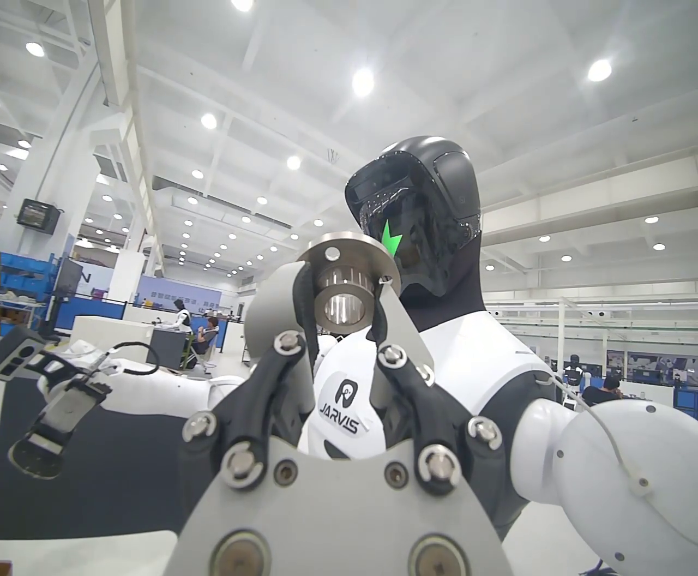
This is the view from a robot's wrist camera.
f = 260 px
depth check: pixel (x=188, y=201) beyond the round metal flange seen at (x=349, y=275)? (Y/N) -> Y.
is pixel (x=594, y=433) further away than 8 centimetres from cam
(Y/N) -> Y.
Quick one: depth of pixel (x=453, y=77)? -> 317.9 centimetres.
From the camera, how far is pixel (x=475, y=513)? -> 5.3 centimetres.
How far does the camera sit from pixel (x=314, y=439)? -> 34.8 centimetres.
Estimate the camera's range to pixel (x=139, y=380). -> 48.5 centimetres.
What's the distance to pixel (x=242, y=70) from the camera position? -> 353.2 centimetres.
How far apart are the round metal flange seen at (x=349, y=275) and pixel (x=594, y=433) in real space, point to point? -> 22.2 centimetres.
